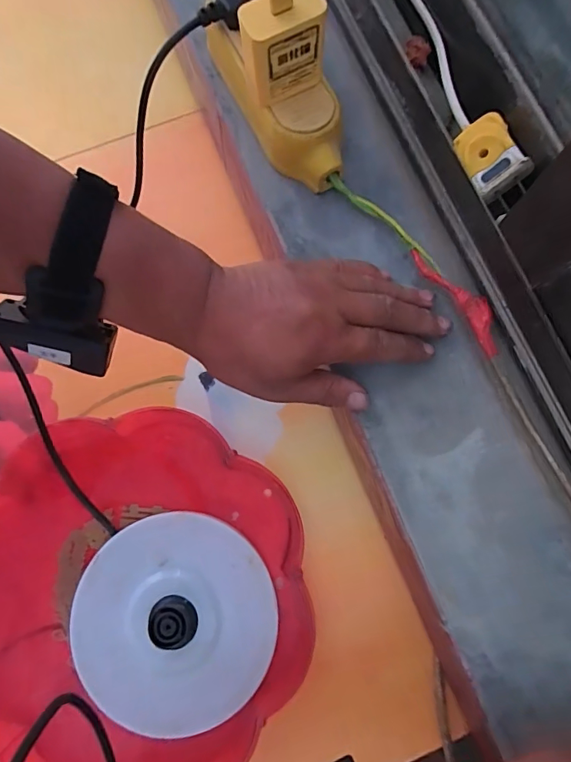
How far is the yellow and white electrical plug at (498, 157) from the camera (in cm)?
29.0
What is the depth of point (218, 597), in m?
0.335
